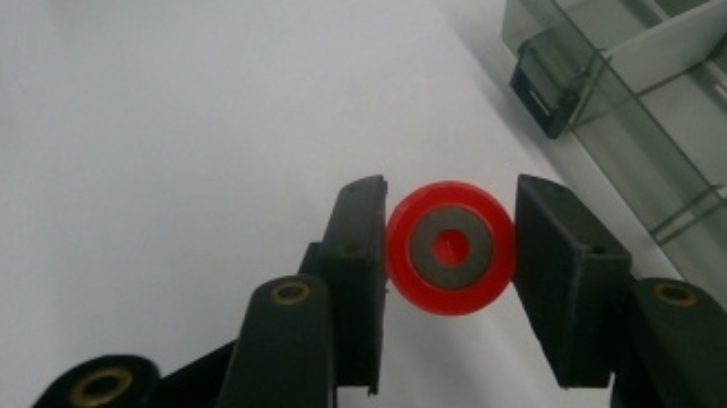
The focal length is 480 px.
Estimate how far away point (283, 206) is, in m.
0.17
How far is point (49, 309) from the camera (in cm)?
15.9
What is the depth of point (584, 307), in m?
0.07
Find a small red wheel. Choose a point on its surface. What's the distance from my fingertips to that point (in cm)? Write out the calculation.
Where the fingertips would meet: pixel (444, 223), depth ≈ 11.2 cm
Small red wheel: pixel (450, 230), depth ≈ 8.9 cm
Ahead = object depth - fingertip depth = 8.9 - 11.2 = -2.3 cm
Right of the fingertips ≈ -0.1 cm
Down from the fingertips ≈ 0.0 cm
Total distance = √(ahead² + right² + down²) = √((-2.3)² + (-0.1)² + 0.0²) = 2.3 cm
